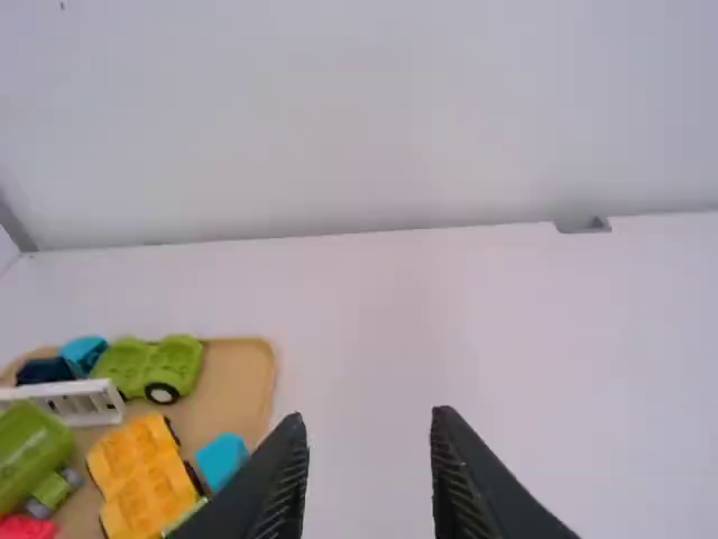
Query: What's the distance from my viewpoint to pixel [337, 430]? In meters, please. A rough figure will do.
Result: ~0.35 m
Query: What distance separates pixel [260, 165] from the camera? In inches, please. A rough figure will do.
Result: ~21 in
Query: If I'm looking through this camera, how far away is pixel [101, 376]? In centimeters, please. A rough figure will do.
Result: ~38 cm
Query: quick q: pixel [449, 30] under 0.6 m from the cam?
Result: yes
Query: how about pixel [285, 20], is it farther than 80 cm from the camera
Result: no
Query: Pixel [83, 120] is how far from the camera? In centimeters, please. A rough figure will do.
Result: ~51 cm
